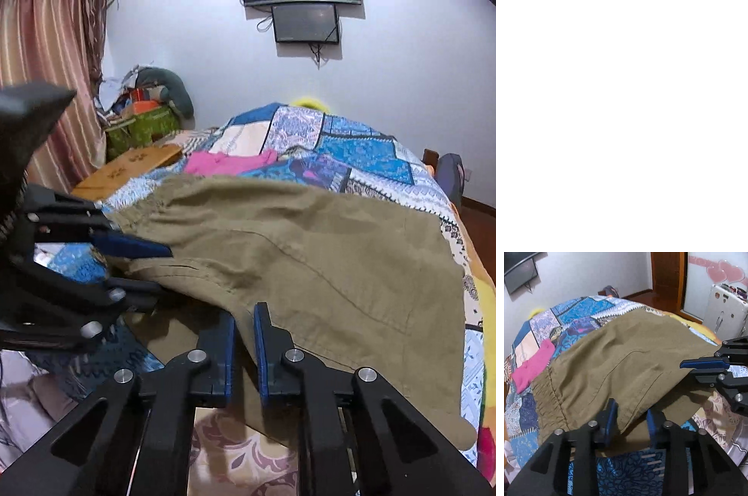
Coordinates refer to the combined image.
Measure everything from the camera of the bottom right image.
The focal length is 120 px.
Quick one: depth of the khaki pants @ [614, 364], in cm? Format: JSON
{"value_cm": 15.4}
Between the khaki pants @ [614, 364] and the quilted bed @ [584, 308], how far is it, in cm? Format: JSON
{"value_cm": 50.7}
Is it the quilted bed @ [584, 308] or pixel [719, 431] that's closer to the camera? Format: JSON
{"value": "pixel [719, 431]"}
